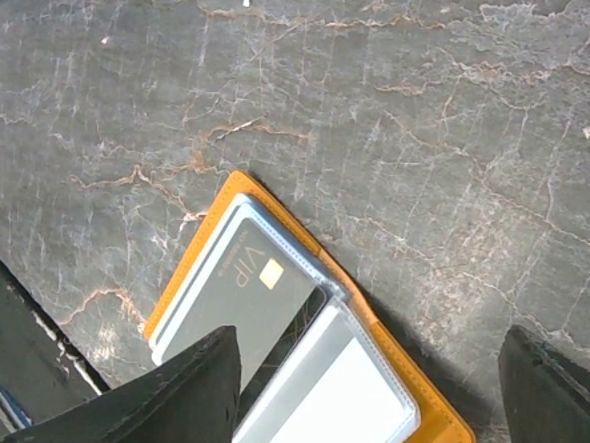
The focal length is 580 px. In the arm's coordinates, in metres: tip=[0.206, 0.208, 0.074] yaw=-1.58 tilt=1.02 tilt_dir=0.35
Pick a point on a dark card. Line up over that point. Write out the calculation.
Dark card: pixel (236, 299)
Spot straight below the gripper: (467, 322)
Error right in the picture ≈ -0.100 m
Error up in the picture ≈ 0.008 m
Picture right, in the arm's axes = (cos(yaw), sin(yaw)) = (cos(-1.58), sin(-1.58)) = (-0.009, -1.000)
Picture up, in the arm's axes = (-sin(yaw), cos(yaw)) = (1.000, -0.009)
Move = error right × picture right + error up × picture up = -0.100 × (-0.009, -1.000) + 0.008 × (1.000, -0.009) = (0.009, 0.100) m
Goal = tip + move = (0.206, 0.208) + (0.009, 0.100) = (0.215, 0.308) m
Length of the move = √(0.009² + 0.100²) = 0.100 m
Lined up before the move (within 0.02 m)? 0.100 ≥ 0.02, so no
